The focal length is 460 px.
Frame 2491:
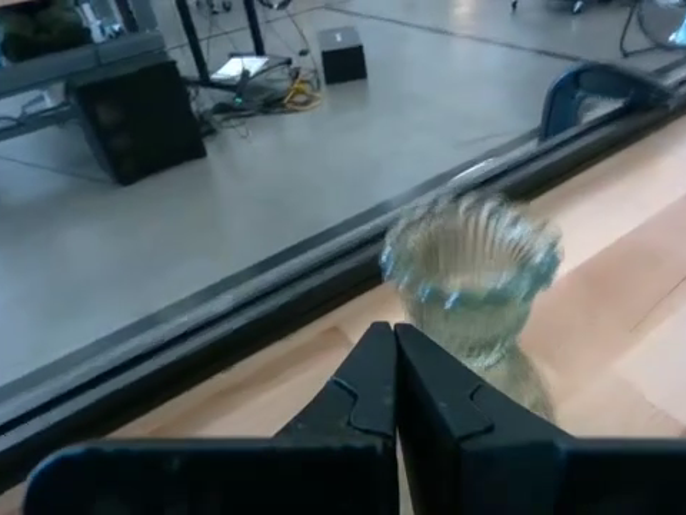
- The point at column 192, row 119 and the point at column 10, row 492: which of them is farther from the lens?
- the point at column 192, row 119
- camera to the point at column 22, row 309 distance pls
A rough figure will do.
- 1788 mm
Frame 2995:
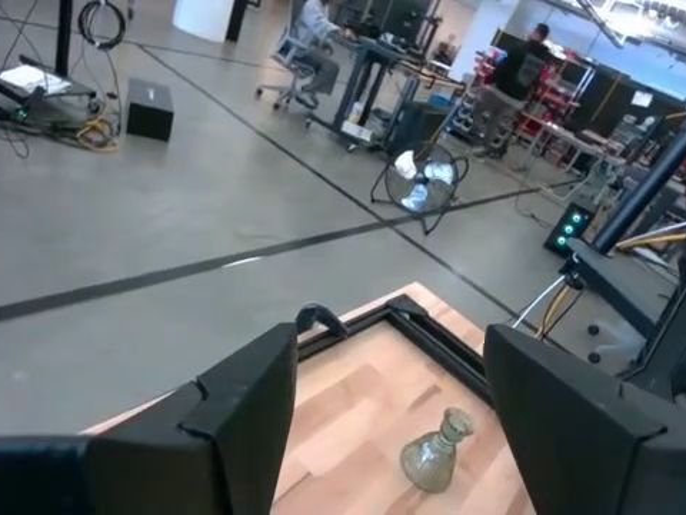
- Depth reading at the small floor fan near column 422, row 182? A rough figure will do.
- 3507 mm
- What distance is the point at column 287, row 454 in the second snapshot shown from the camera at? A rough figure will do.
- 524 mm
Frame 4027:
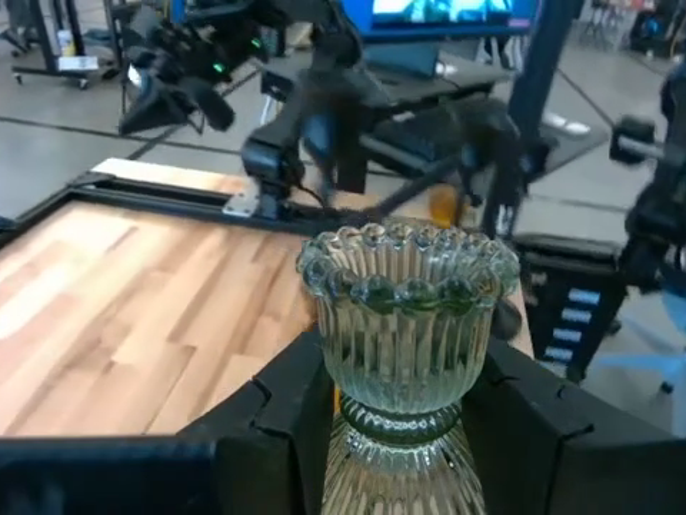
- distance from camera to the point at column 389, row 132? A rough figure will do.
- 984 mm
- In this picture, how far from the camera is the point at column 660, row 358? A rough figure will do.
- 1604 mm
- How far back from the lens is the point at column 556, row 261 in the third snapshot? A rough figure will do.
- 735 mm
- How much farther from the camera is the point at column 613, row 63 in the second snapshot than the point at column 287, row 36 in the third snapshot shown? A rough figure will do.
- 4701 mm
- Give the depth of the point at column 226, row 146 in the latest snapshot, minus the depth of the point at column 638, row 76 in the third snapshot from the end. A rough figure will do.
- 2902 mm
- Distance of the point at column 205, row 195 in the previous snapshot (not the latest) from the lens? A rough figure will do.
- 2715 mm
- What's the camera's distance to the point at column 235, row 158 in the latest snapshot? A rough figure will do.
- 3068 mm
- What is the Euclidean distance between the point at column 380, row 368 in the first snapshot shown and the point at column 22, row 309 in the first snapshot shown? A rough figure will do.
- 2120 mm
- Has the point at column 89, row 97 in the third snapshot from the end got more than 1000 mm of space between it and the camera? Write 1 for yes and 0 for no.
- 1
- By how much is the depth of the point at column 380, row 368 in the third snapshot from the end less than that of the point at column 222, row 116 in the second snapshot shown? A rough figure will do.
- 3827 mm
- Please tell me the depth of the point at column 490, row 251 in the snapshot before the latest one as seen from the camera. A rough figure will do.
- 3613 mm
